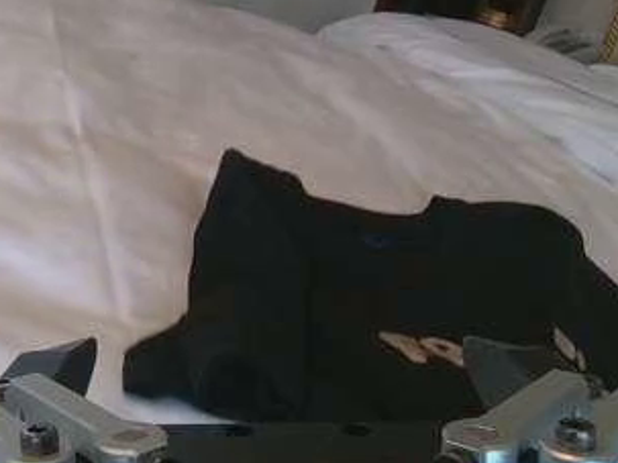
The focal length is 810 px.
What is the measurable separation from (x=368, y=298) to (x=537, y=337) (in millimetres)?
133

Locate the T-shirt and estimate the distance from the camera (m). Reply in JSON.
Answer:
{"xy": [439, 304], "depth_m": 0.637}

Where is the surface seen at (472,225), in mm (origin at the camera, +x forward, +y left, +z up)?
(765, -150, 7)

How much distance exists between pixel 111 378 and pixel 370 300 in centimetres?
24.0

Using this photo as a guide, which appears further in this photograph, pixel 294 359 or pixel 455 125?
pixel 455 125

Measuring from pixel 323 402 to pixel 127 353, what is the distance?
0.107 meters

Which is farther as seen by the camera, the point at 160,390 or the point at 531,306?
the point at 531,306

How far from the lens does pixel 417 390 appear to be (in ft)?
1.592

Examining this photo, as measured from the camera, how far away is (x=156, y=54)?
3.430 ft

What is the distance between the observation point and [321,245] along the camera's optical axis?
2.122ft

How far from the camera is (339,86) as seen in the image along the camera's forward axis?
1.169m

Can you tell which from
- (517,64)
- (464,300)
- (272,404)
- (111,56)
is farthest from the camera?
(517,64)

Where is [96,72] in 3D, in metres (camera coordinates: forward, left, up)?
(0.872, 0.237, 0.178)

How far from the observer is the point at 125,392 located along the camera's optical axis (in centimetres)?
39.9

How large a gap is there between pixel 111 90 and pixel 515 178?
0.496 m

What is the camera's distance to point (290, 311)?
0.479m

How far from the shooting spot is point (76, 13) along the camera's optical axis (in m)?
1.106

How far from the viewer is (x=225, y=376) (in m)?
0.391
